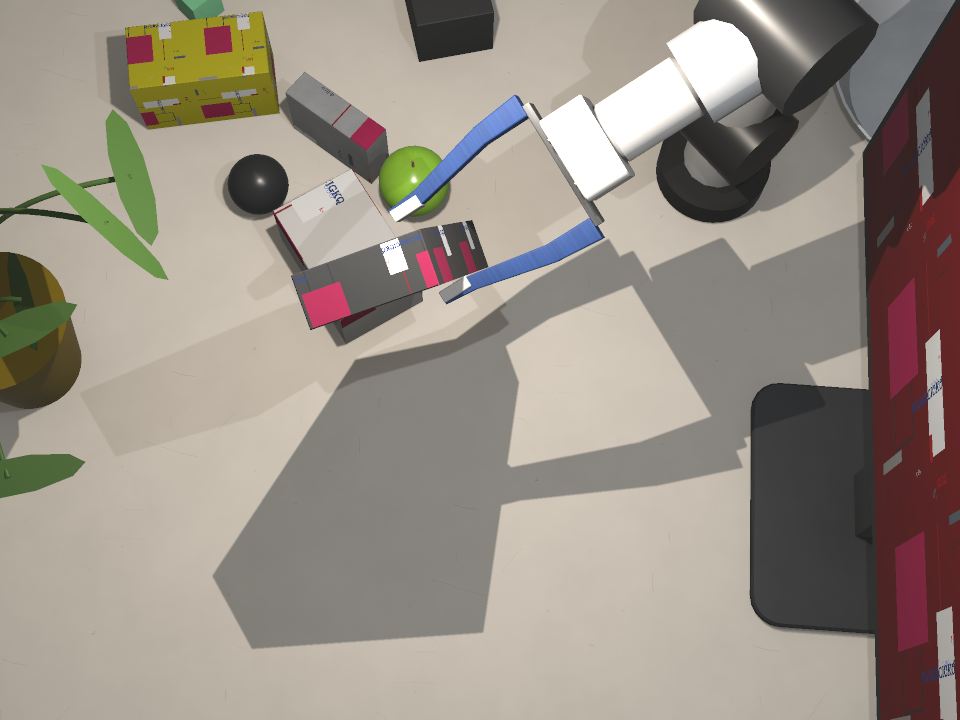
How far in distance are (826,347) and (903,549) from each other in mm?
279

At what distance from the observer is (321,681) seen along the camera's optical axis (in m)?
1.112

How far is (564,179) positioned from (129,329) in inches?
17.16

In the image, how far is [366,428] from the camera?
3.887 ft

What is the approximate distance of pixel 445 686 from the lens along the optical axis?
1.112 meters

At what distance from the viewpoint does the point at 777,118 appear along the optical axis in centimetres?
112.6

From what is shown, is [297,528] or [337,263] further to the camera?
[297,528]

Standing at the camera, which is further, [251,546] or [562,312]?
[562,312]

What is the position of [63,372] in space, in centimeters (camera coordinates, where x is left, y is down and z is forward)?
(36.4, 1.1, 114.3)

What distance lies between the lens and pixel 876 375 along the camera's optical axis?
3.557 feet

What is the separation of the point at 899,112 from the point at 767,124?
10.9 centimetres

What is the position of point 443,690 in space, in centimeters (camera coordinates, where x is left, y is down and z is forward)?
(3.1, 28.1, 111.1)

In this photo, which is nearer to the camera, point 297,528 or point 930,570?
point 930,570

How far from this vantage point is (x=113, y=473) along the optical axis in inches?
46.00

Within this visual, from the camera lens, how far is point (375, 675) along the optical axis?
1.114 m

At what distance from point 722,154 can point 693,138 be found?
0.112 ft

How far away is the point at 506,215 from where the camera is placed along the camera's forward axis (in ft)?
4.117
